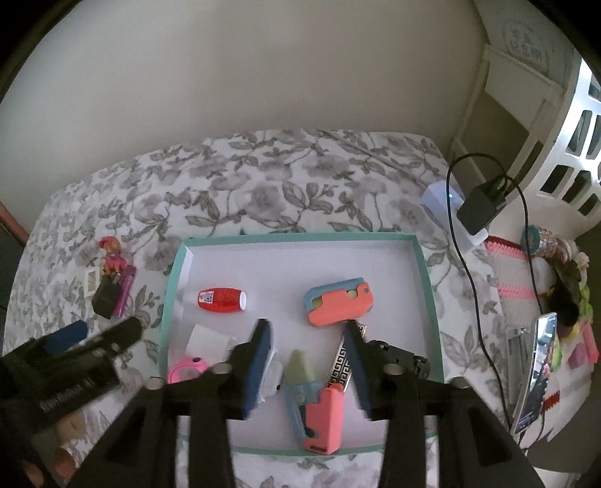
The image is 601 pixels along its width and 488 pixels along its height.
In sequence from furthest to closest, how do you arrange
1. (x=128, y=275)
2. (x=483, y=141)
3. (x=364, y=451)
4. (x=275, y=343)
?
(x=483, y=141) → (x=128, y=275) → (x=275, y=343) → (x=364, y=451)

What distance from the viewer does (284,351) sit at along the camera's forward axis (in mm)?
227

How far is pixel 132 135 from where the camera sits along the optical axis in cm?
39.4

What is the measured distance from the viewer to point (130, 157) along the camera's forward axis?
425mm

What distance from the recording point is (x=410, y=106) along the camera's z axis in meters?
0.381

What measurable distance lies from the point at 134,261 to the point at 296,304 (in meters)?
0.259

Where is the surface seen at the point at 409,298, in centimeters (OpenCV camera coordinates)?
(12.1, 3.9, 24.8)

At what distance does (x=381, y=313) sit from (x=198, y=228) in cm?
26.4

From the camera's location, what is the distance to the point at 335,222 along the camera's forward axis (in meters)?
0.302

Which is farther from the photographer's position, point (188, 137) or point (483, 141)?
point (188, 137)

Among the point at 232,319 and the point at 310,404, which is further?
the point at 232,319

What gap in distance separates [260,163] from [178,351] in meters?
0.313

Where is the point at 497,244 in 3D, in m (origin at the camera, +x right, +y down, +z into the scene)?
(0.324, -0.033, 0.287)

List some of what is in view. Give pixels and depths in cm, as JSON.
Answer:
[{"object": "coral knife", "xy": [319, 417], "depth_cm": 17.0}]

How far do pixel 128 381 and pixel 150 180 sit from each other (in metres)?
0.370

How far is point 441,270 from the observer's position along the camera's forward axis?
0.265m

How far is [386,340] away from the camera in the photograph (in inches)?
8.99

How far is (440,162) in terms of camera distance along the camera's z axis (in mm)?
366
